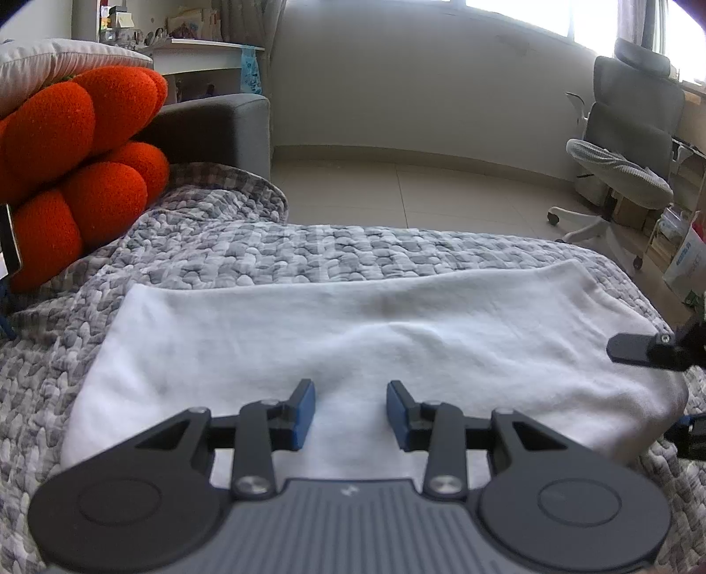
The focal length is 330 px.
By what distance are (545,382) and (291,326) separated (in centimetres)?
15.8

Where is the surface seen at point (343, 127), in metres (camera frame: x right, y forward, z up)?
(-0.025, 1.748, 1.088)

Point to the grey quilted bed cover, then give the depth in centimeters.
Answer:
(247,255), 28.4 centimeters

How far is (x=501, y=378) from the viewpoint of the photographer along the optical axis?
172 mm

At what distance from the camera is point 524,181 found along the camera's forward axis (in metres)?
1.823

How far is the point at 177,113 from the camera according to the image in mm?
425

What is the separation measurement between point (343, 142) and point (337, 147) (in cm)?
4.3

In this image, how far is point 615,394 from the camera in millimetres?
152

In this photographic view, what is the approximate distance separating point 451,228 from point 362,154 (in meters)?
0.908

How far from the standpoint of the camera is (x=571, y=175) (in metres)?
1.722

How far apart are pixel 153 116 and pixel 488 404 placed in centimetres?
56.7

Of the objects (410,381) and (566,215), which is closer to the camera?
(410,381)

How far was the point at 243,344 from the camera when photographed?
0.186 metres

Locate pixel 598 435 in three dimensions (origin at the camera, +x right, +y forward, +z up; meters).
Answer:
(0.144, 0.139, -0.071)

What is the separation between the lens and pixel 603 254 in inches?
46.19

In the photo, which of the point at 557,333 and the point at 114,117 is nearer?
the point at 557,333

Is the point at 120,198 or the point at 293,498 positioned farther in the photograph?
the point at 120,198

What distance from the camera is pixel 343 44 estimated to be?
4.610ft
